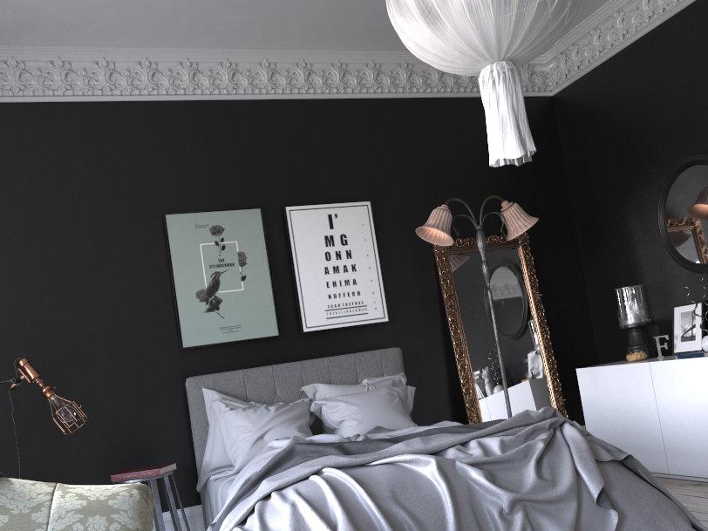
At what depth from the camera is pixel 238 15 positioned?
5923 mm

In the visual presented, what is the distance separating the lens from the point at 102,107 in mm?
6165

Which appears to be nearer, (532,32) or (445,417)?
(532,32)

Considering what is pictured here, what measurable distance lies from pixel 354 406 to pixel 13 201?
9.62 feet

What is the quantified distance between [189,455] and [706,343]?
3.95 metres

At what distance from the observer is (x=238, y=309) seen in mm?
6177

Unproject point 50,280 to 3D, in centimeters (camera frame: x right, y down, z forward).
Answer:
(-225, 11, 581)

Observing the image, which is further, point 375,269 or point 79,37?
point 375,269

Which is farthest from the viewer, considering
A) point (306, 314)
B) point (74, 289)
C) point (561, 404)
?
point (561, 404)

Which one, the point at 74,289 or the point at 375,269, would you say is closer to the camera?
the point at 74,289

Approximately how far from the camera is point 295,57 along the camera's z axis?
263 inches

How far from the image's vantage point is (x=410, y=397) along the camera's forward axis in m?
6.05

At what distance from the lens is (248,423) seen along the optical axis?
17.8 ft

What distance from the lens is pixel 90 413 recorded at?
5.73 m

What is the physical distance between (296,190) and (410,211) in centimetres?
104

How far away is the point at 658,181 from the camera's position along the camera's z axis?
637cm

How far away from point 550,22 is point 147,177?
405 centimetres

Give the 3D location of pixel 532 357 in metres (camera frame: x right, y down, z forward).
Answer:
(1.61, 0.83, 6.90)

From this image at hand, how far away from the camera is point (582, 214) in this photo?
7.34 m

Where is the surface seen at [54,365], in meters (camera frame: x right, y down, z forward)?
(-2.19, 0.74, 5.71)

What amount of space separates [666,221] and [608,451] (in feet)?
9.37

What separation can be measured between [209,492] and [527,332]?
319cm

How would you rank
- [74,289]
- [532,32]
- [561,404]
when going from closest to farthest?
1. [532,32]
2. [74,289]
3. [561,404]
